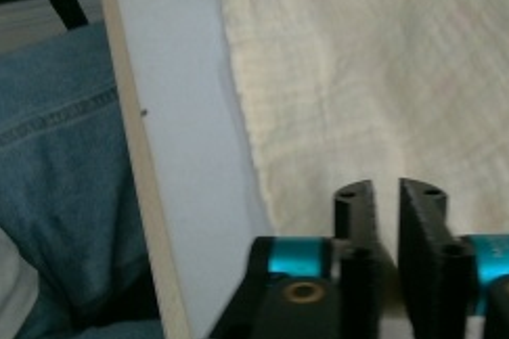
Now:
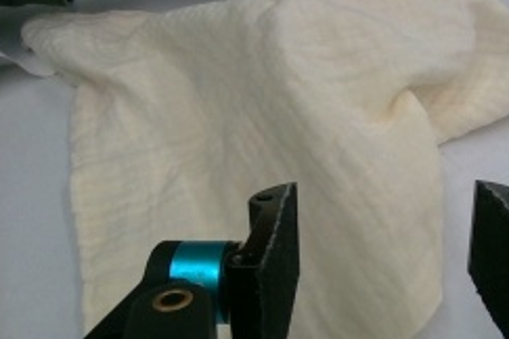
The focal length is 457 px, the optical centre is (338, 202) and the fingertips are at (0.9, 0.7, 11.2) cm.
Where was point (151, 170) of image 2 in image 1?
[317, 56]
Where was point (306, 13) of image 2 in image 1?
out of view
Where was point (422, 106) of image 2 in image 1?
out of view
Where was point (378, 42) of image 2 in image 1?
out of view
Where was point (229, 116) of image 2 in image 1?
out of view
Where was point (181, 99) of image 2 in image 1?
out of view
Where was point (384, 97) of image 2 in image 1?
out of view
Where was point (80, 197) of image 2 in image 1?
[242, 77]
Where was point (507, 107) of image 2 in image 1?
out of view
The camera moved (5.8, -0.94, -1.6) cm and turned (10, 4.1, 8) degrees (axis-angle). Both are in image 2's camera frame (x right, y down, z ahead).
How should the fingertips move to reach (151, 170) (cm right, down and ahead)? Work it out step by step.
Same point in image 1: (317, 56)
Lens distortion: small
Corrected for the turn = (317, 56) rotated by (-10, -4.1, -8) degrees = (271, 146)
Shift in x = 271 - 151 = 120 px
Pixels from centre = 271 - 338 = -67 px
Depth = (focal length · move right - pixels from centre · move ahead) / shift = (457 · 5.8 - (-67) · (-1.6)) / 120 = (2650.6 - 107.2) / 120 = 2543.4 / 120 = 21.2 cm
Right of the camera = (x - centre x) · depth / focal length = (151 - 338) · 21.2 / 457 = -8.7 cm
Down from the camera = (y - centre y) · depth / focal length = (170 - 202) · 21.2 / 457 = -1.5 cm
Offset = (right, down, depth) - fingertips = (-8.7, -1.5, 21.2) - (0.9, 0.7, 11.2) = (-9.6, -2.2, 10.0) cm
Between the fingers? no
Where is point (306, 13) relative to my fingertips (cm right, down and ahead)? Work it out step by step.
Same point in image 1: out of view, so can't triangulate
Depth by eye ≈ 19.0 cm
Right of the camera = (x - centre x) · depth / focal length = (306 - 338) · 19.0 / 457 = -1.3 cm
Down from the camera = (y - centre y) · depth / focal length = (13 - 202) · 19.0 / 457 = -7.9 cm
Offset = (right, down, depth) - fingertips = (-1.3, -7.9, 19.0) - (0.9, 0.7, 11.2) = (-2.2, -8.6, 7.8) cm
Between the fingers? no
